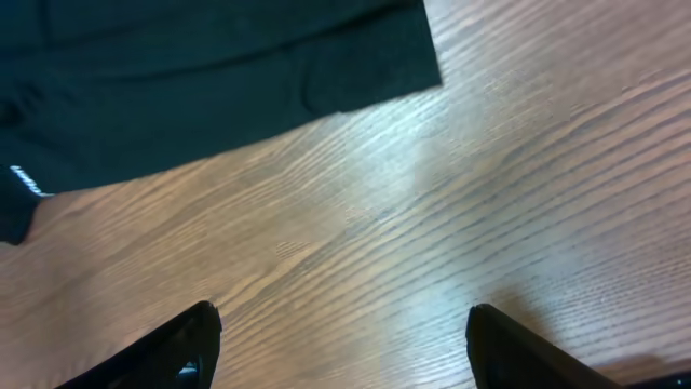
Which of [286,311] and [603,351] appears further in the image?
[286,311]

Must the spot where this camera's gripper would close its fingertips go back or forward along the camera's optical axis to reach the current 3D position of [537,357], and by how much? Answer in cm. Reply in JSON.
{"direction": "back", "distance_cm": 3.2}

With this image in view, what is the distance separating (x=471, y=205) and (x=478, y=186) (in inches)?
0.64

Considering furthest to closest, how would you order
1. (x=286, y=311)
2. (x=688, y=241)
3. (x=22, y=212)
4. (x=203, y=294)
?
(x=22, y=212)
(x=203, y=294)
(x=286, y=311)
(x=688, y=241)

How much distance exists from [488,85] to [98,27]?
14.27 inches

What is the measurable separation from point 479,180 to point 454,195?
2.2 cm

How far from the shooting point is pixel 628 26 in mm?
224

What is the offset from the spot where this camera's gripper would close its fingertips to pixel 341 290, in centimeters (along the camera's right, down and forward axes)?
(0.0, 5.4, 22.5)

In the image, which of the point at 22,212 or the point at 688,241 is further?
the point at 22,212

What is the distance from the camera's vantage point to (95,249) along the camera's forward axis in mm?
398

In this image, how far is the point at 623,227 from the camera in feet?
0.810

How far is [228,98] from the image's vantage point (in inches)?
12.32

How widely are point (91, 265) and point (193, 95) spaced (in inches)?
9.80

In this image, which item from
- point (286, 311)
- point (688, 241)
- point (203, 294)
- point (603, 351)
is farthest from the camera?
point (203, 294)

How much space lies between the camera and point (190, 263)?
363 mm

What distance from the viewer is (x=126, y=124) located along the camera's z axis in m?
0.350

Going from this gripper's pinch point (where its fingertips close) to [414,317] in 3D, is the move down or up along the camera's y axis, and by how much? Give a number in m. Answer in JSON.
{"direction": "down", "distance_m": 0.074}

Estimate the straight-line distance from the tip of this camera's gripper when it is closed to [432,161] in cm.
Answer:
20.3

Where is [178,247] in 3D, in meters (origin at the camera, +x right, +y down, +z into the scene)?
(-0.171, 0.057, 0.364)

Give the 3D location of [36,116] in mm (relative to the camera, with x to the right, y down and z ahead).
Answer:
(-333, -83, 377)

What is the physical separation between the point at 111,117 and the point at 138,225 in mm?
115

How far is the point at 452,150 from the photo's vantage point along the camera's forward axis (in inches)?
10.60

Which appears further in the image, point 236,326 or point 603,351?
point 236,326

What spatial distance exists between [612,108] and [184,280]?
405mm

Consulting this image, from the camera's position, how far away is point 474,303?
288 mm

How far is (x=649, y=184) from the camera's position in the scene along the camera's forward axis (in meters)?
0.238

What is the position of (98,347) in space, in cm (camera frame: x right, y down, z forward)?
(-30.3, 19.2, 43.0)
